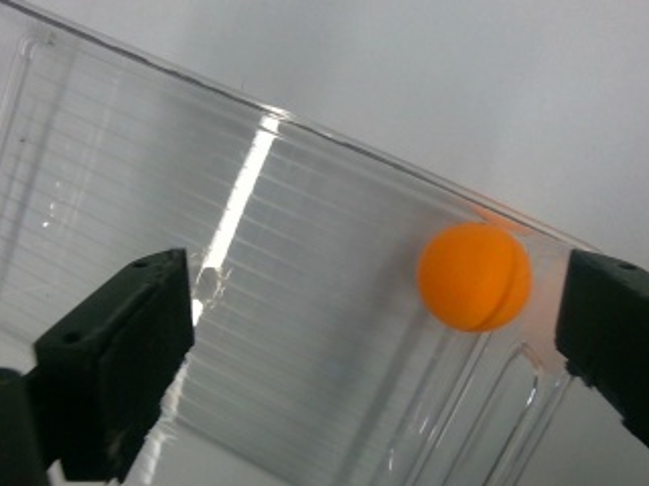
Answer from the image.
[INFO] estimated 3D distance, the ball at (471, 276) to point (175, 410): 166 mm
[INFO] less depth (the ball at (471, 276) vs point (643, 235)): The ball at (471, 276)
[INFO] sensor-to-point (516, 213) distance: 185 mm
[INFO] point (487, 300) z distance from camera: 149 mm
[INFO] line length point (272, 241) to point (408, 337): 76 mm
